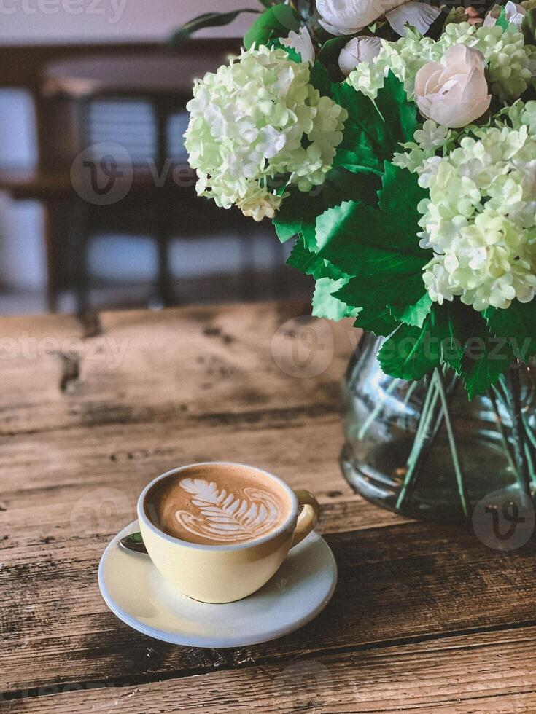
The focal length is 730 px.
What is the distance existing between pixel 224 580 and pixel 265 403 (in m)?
0.42

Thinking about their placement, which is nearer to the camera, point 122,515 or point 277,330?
point 122,515

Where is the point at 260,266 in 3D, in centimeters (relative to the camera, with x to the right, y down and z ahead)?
(-4, -47, 373)

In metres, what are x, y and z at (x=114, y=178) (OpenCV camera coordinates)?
(-0.66, -0.77, 3.12)

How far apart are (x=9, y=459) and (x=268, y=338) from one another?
467mm

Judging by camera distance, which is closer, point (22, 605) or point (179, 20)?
point (22, 605)

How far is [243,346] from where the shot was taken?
3.68 feet

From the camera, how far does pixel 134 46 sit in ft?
11.2

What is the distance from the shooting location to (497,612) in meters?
0.59

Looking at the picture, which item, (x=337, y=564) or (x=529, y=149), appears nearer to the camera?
(x=529, y=149)

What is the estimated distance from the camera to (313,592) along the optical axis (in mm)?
578

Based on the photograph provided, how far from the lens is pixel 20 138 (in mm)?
3424

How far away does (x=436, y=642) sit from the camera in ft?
1.84

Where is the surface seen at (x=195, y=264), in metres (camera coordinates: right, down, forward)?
(-0.37, -0.47, 3.69)

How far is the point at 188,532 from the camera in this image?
0.56 metres

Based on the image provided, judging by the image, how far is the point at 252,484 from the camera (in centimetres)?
63

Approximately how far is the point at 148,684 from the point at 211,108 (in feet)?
1.35

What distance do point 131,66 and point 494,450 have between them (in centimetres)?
262

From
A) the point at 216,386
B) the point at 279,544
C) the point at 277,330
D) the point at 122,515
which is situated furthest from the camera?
the point at 277,330

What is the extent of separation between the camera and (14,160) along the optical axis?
11.3 feet

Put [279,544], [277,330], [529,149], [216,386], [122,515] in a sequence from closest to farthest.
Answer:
[529,149] → [279,544] → [122,515] → [216,386] → [277,330]

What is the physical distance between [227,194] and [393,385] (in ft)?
0.92

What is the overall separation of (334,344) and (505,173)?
2.25 feet
